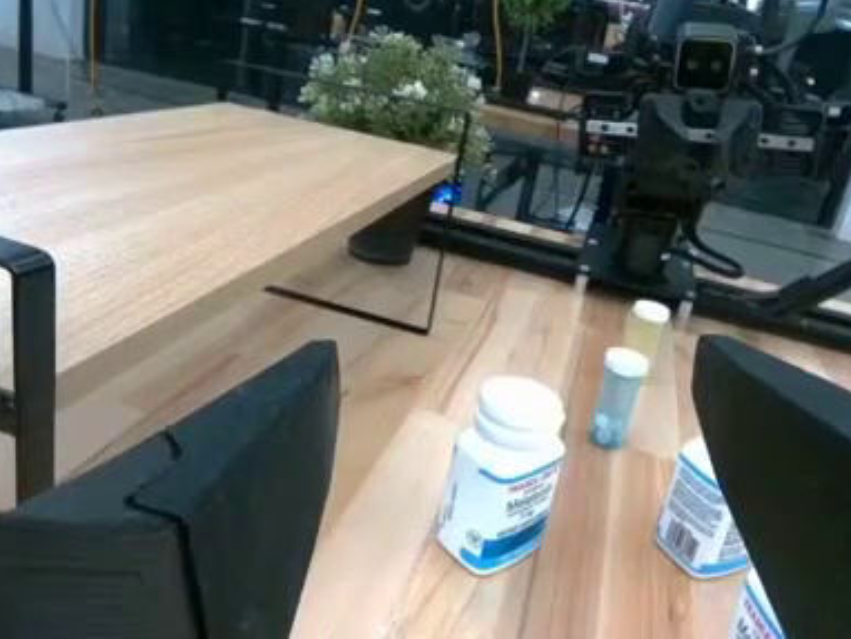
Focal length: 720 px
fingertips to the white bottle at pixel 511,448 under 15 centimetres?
no
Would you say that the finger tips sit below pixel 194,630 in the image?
no
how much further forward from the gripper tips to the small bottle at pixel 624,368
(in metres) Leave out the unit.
0.297
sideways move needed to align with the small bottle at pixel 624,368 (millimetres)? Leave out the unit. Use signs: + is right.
+97
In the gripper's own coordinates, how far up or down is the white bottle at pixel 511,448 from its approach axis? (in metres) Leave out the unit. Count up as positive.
-0.141
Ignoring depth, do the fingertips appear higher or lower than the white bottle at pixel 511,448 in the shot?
higher
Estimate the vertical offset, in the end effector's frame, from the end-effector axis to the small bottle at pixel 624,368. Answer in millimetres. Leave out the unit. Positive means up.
-168
